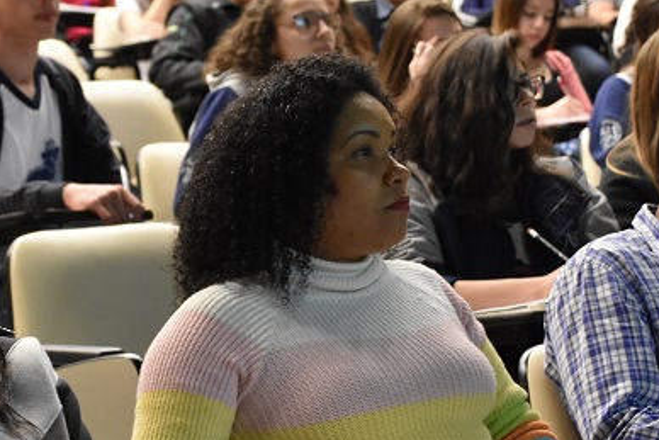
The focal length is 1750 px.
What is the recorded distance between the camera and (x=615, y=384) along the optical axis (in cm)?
238

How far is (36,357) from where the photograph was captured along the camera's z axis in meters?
1.85

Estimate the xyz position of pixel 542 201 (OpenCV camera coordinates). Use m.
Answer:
(0.43, -0.04, 3.53)

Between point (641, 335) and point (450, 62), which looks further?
point (450, 62)

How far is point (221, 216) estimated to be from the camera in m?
2.19

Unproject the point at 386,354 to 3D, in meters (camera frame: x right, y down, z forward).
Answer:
(0.07, 0.16, 2.13)

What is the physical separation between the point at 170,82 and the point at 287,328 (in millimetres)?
3689

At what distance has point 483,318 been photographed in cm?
296

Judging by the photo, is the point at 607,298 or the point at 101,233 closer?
the point at 607,298

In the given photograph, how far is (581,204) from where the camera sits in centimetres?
354

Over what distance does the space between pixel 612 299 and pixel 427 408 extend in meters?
0.43

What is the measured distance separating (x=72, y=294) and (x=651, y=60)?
5.03 ft

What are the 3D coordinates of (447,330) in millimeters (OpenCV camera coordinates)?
(149, 139, 2211)

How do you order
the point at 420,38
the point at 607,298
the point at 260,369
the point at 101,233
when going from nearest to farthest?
1. the point at 260,369
2. the point at 607,298
3. the point at 101,233
4. the point at 420,38

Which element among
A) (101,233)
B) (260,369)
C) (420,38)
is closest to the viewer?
(260,369)

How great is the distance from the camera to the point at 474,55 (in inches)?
137

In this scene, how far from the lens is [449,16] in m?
4.90

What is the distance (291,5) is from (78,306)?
1597 mm

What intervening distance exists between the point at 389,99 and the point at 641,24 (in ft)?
10.4

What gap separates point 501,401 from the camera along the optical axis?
7.52 feet

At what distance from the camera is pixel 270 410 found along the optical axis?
206cm

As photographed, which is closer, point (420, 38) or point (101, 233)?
point (101, 233)

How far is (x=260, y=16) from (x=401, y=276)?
2.24m
